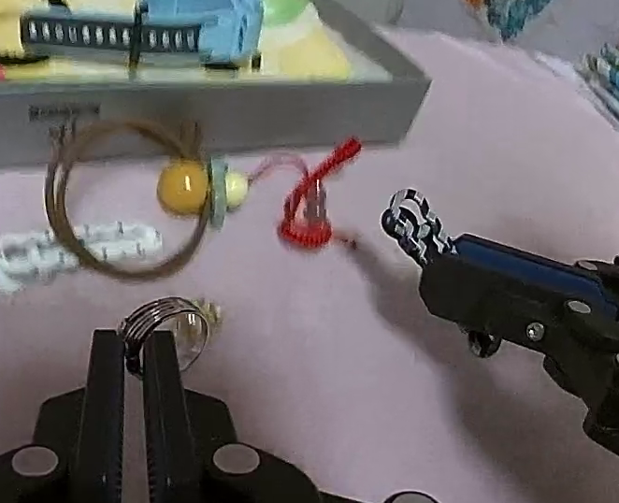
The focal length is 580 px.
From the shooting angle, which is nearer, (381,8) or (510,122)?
(510,122)

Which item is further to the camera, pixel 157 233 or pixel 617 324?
pixel 157 233

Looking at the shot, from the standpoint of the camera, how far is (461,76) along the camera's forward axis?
42.1cm

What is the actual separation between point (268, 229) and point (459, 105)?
8.86 inches

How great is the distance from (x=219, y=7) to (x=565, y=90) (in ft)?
1.355

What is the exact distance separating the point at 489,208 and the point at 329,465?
0.596ft

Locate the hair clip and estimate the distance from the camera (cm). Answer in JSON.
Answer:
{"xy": [415, 221], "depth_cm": 18.0}

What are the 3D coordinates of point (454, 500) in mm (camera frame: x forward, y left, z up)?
(159, -48, -73)

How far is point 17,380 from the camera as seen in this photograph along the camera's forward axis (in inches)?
4.97

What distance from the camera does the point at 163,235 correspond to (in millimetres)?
182

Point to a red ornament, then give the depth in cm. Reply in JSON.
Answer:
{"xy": [313, 206], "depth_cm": 22.4}

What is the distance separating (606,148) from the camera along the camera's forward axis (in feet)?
1.527

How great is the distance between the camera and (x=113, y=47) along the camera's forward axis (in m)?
0.223

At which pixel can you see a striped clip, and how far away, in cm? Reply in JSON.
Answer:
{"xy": [101, 35], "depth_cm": 21.8}

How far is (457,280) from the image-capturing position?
0.163 meters

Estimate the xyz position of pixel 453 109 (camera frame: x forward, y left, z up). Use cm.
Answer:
(36.6, -9.9, 8.9)

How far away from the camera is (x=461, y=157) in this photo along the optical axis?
31.7cm

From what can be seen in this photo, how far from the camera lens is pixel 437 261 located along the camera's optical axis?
166mm

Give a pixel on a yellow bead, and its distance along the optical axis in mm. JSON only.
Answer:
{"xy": [182, 188], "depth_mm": 184}

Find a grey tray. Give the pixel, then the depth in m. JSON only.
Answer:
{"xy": [0, 150], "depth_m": 0.160}

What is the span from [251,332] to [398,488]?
6.5 cm

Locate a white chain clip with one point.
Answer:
(37, 253)

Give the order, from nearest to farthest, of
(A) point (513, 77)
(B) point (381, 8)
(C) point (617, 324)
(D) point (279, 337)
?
(C) point (617, 324) → (D) point (279, 337) → (A) point (513, 77) → (B) point (381, 8)
